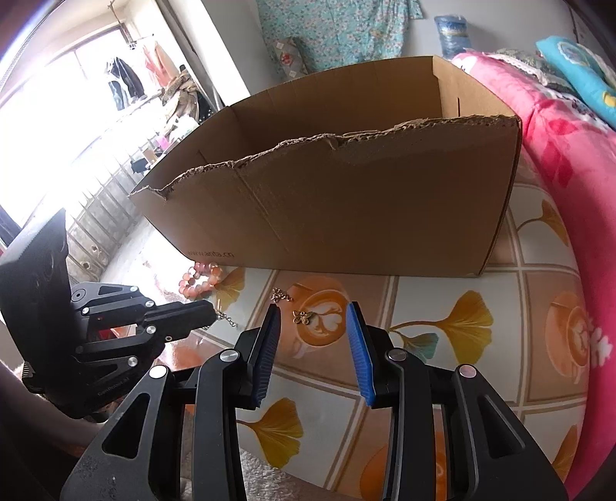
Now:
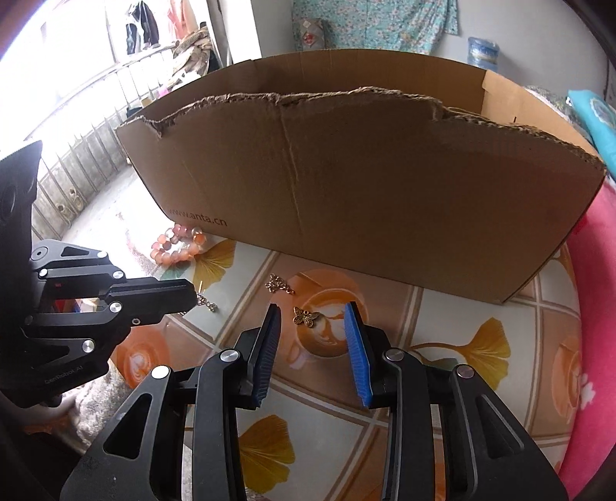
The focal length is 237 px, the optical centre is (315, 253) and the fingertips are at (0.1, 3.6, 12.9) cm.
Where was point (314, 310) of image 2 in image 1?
[309, 310]
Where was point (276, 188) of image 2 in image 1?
[256, 222]
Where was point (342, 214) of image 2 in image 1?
[307, 232]
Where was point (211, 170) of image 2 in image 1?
[209, 218]
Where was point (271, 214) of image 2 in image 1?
[261, 242]
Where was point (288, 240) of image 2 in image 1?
[280, 259]
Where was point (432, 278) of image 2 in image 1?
[403, 266]
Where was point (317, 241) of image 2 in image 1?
[300, 255]
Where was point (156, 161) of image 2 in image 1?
[167, 218]
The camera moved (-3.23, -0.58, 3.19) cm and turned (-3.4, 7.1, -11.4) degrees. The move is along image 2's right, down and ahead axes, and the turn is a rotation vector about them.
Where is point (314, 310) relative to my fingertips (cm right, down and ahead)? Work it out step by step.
Same point in image 1: (309, 310)
Lens distortion: small
With the camera's turn undone = (309, 310) rotated by (3.4, -7.1, 11.4) degrees = (270, 291)
Shift in x = 270 - 314 = -44 px
Pixels from centre = 270 - 315 = -45 px
Depth = (focal length × move right - pixels from centre × move ahead) / shift = (237 × (-3.23) - (-45) × 3.19) / (-44) = (-765.51 - (-143.55)) / (-44) = -621.96 / (-44) = 14.1 cm
Right of the camera = (x - centre x) × depth / focal length = (314 - 315) × 14.1 / 237 = -0.1 cm
Down from the camera = (y - centre y) × depth / focal length = (310 - 253) × 14.1 / 237 = 3.4 cm
Offset = (right, down, depth) - fingertips = (-0.1, 3.4, 14.1) - (0.1, 3.6, 12.9) = (-0.2, -0.2, 1.2) cm
Between the fingers? maybe
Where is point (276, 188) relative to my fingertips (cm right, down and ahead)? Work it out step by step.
Same point in image 1: (256, 222)
Lens distortion: small
With the camera's turn undone = (256, 222) rotated by (3.4, -7.1, 11.4) degrees = (232, 192)
Shift in x = 232 - 276 = -44 px
Pixels from centre = 232 - 315 = -83 px
Depth = (focal length × move right - pixels from centre × move ahead) / shift = (237 × (-3.23) - (-83) × 3.19) / (-44) = (-765.51 - (-264.77)) / (-44) = -500.74 / (-44) = 11.4 cm
Right of the camera ≈ -1.9 cm
Down from the camera ≈ -3.3 cm
Offset = (right, down, depth) - fingertips = (-1.9, -3.3, 11.4) - (0.1, 3.6, 12.9) = (-2.0, -6.9, -1.5) cm
Between the fingers? no
